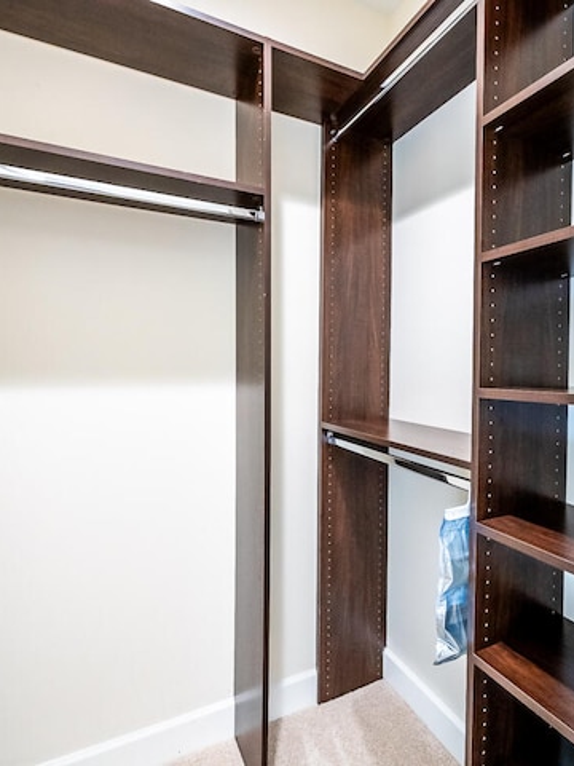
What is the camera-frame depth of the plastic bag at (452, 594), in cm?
114.4
